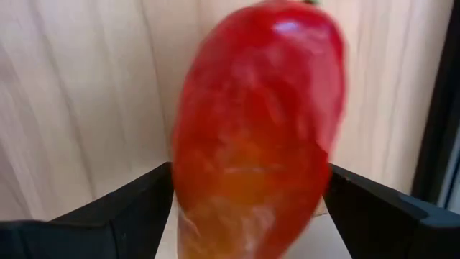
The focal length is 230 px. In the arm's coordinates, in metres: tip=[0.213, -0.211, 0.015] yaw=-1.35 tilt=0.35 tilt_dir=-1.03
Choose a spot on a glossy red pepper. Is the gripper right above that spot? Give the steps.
Glossy red pepper: at (256, 129)
Spot straight below the gripper: (250, 171)
Gap right in the image ≈ -0.011 m, after correcting for the viewing angle (in raw pixels, the point is right of the landing spot)
Gap up in the image ≈ 0.027 m
Image right, in the arm's axes = (cos(yaw), sin(yaw)) = (cos(-1.35), sin(-1.35)) = (0.219, -0.976)
Image up, in the arm's axes = (-sin(yaw), cos(yaw)) = (0.976, 0.219)
Move = gap right * image right + gap up * image up = -0.011 * (0.219, -0.976) + 0.027 * (0.976, 0.219) = (0.024, 0.017) m
Goal = tip + move = (0.213, -0.211) + (0.024, 0.017) = (0.237, -0.194) m
Length of the move = sqrt(0.024^2 + 0.017^2) = 0.029 m
Lined up (within 0.02 m)? 0.029 >= 0.02, so no
